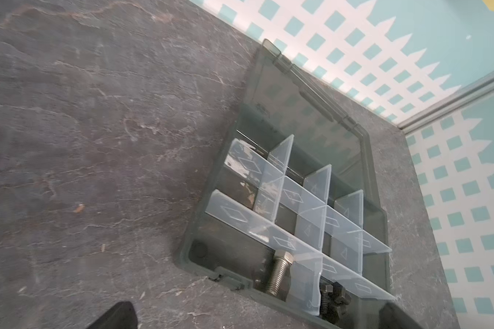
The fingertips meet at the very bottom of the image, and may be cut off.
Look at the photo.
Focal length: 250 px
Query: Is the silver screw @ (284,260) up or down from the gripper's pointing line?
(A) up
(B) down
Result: (B) down
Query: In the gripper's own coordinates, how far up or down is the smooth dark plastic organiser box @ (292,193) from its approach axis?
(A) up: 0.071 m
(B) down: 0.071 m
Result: (B) down: 0.071 m
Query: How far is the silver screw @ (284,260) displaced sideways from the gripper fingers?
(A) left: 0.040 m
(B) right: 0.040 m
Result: (B) right: 0.040 m
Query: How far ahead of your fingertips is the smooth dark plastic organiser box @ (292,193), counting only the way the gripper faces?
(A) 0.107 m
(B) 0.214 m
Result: (B) 0.214 m
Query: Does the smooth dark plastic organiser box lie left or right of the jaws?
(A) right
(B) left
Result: (A) right
